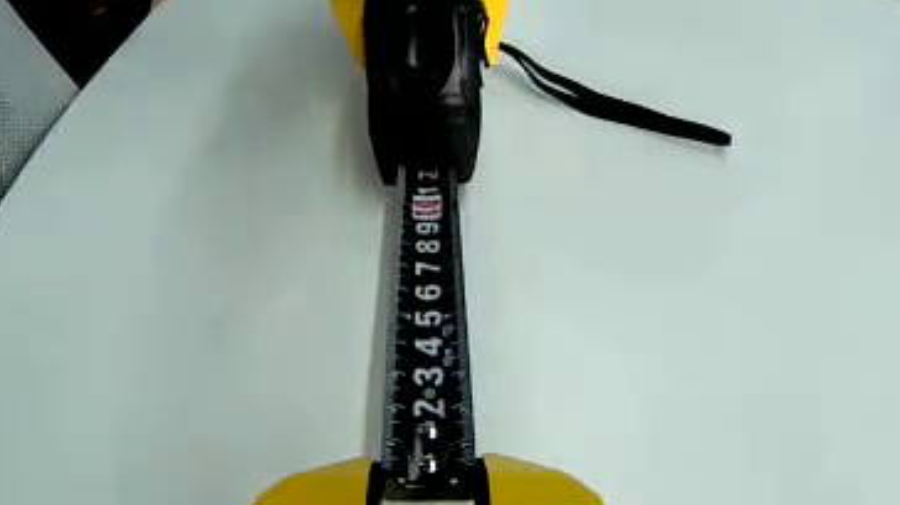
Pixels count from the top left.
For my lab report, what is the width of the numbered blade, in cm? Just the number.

2.1

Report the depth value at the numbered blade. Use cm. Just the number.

12.3

